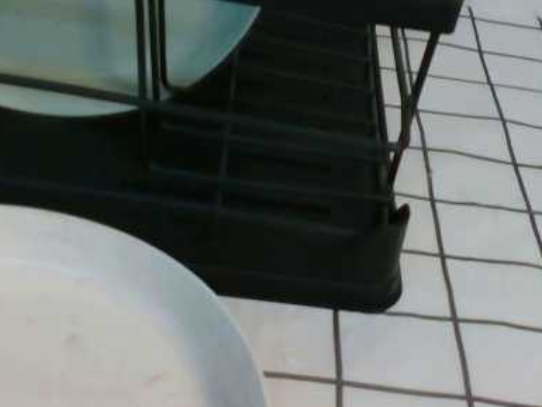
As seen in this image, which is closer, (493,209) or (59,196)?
(59,196)

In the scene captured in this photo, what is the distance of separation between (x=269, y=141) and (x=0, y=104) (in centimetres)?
12.5

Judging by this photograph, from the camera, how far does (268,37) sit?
50.2cm

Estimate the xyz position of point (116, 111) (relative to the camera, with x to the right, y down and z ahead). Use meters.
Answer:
(-0.072, -0.043, 0.404)

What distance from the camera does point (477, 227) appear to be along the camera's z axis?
1.390ft

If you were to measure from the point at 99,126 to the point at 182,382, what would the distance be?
0.483ft

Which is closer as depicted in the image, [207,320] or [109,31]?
[207,320]

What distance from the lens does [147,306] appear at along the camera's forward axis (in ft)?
1.071

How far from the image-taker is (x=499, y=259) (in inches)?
16.01

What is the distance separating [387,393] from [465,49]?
30.2 cm

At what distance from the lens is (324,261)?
353mm

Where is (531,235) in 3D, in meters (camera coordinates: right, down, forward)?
(0.132, 0.016, 0.426)

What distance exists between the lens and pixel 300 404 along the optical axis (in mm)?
323

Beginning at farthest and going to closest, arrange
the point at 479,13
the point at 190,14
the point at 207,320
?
the point at 479,13
the point at 190,14
the point at 207,320

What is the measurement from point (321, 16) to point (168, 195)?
129mm

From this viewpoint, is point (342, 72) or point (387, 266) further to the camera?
point (342, 72)

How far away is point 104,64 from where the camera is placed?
39.8 cm

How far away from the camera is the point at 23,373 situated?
30.3 cm

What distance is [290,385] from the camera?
1.081 ft

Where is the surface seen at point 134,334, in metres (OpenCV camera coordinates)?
(-0.051, 0.049, 0.319)

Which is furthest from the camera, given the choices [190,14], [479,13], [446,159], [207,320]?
[479,13]

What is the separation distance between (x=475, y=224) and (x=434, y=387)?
0.112 metres

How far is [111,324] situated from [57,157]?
0.095 metres
